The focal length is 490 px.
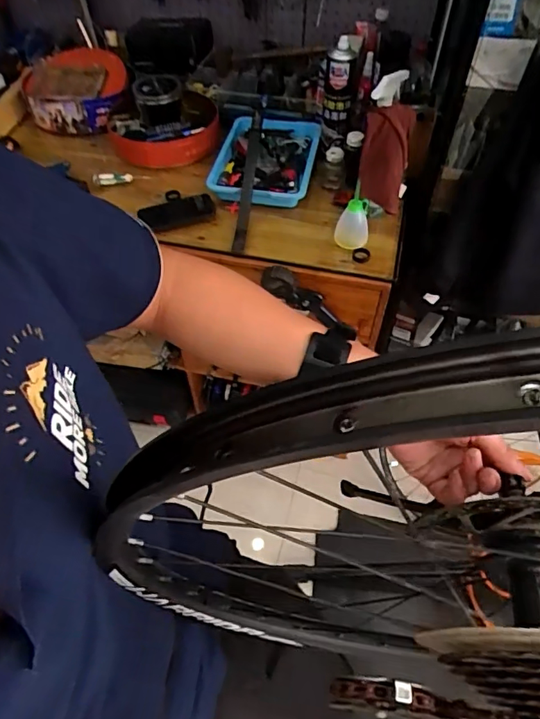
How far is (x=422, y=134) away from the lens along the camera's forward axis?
119.2 cm

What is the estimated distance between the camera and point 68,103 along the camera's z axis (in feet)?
4.04

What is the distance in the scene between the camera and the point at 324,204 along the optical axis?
1.15 meters

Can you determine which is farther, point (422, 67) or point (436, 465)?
point (422, 67)

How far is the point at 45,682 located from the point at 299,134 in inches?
50.57

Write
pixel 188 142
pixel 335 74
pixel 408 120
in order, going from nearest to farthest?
pixel 408 120 < pixel 335 74 < pixel 188 142

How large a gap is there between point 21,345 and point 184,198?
3.112 feet

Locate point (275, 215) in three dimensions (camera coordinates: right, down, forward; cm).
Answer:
(1.3, -33.1, 111.5)

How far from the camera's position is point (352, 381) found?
0.15 meters

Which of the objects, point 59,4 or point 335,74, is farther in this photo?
point 59,4

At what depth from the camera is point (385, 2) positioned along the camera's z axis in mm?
1322

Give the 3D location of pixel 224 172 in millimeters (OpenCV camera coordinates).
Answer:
(-107, -437, 1131)

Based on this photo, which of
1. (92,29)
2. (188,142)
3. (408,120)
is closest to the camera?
(408,120)

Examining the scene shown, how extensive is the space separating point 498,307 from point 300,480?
924mm

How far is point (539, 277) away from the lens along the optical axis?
3.940 feet

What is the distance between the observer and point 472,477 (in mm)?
378

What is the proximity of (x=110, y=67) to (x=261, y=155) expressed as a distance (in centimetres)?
52.7

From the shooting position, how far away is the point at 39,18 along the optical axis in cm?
141.8

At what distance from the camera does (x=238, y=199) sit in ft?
3.64

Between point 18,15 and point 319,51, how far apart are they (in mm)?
900

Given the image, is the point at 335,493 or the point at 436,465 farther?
the point at 335,493

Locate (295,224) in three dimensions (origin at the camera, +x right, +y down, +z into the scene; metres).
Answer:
(0.059, -0.305, 1.095)

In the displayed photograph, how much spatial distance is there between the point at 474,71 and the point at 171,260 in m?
0.82
